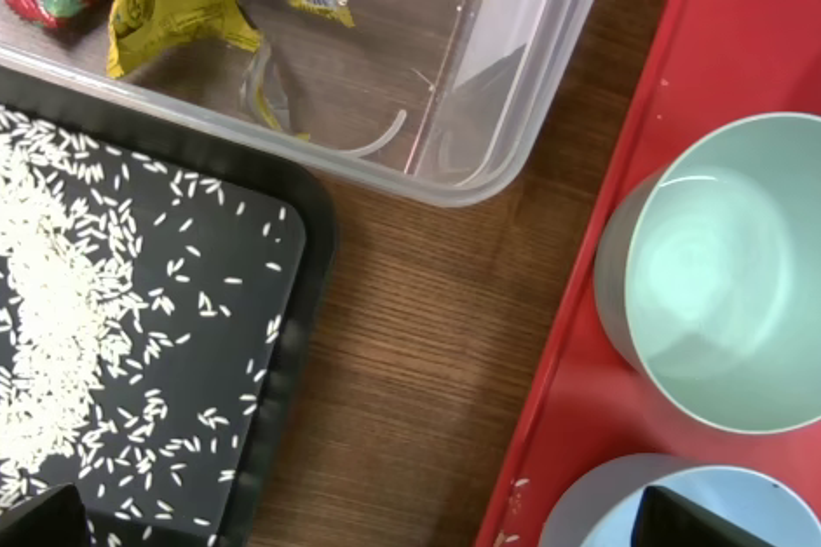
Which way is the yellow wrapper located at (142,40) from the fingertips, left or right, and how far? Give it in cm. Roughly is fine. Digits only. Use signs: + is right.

-7

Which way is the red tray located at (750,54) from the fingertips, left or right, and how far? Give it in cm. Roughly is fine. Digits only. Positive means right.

17

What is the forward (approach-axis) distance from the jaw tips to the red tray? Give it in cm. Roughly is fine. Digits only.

20

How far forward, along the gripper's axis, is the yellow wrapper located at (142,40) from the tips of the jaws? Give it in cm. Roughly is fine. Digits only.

13

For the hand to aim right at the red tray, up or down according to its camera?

up

